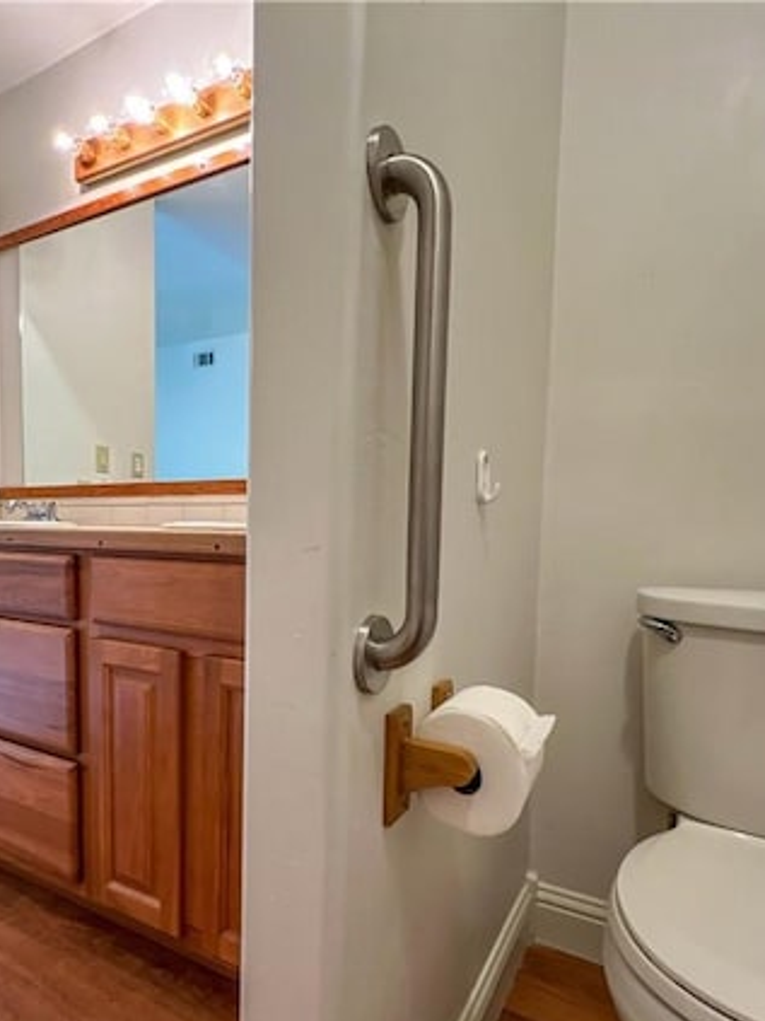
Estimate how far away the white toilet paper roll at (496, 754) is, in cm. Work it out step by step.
Edges: (484, 684), (484, 837)
True size ≈ 17.2 cm
Size in the image = 837 - 684 = 153 px
Focal length ≈ 650 px
Distance from the camera = focal length × true size / size in the image = 650 × 17.2 / 153 = 73.1 cm
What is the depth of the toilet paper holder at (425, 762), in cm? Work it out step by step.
Edges: (448, 680), (385, 827)
True size ≈ 17.8 cm
Size in the image = √((448 - 385)² + (827 - 680)²) = 160 px
Distance from the camera = focal length × true size / size in the image = 650 × 17.8 / 160 = 72.3 cm
